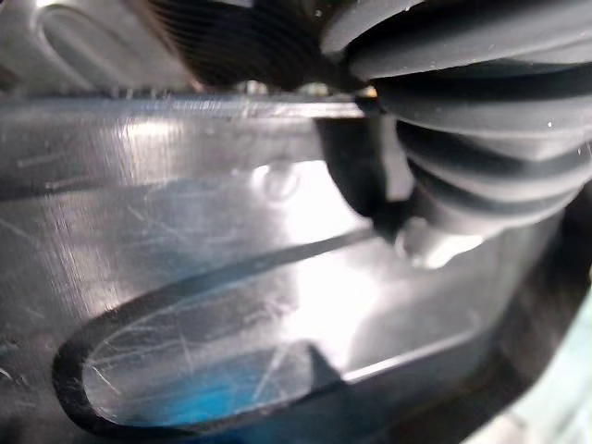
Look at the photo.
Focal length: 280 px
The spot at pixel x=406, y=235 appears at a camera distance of 0.096 m.
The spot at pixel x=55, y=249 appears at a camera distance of 0.087 m.
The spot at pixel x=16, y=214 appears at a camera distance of 0.065 m.
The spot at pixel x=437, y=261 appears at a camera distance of 0.095 m.
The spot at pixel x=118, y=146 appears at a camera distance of 0.062 m.
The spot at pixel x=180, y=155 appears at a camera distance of 0.068 m.
